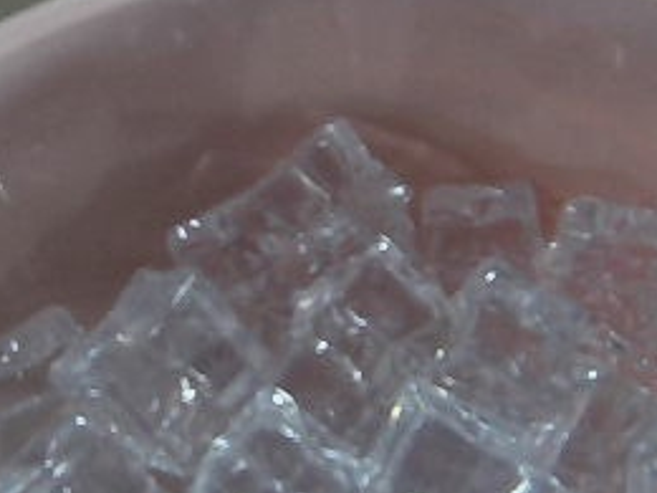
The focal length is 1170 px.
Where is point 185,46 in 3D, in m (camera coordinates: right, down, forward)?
(-0.018, -0.025, 0.144)

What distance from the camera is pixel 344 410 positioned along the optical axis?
0.186 metres

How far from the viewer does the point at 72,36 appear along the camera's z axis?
0.129m

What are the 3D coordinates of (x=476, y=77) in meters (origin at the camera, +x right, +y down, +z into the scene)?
(0.021, -0.024, 0.166)

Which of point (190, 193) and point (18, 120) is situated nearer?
point (18, 120)

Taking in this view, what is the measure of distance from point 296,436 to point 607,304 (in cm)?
5.5

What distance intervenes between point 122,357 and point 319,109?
0.164 feet

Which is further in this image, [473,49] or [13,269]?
[13,269]

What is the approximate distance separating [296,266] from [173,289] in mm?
20

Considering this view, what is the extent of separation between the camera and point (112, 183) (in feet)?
0.578

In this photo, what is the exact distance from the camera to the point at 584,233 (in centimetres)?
19.5

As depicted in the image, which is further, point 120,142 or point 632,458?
point 632,458

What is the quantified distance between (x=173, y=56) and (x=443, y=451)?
0.078 metres

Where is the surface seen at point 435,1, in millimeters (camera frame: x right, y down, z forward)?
(13, -30, 144)

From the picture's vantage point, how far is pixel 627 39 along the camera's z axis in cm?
14.7

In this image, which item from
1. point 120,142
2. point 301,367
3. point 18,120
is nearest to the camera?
point 18,120

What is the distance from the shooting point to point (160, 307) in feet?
0.614

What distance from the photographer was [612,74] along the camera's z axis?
0.157 metres

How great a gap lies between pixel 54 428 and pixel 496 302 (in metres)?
0.072

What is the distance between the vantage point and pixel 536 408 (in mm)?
190

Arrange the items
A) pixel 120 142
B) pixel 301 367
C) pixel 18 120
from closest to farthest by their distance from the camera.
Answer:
pixel 18 120 → pixel 120 142 → pixel 301 367

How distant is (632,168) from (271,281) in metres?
0.059

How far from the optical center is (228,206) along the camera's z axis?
0.190 meters
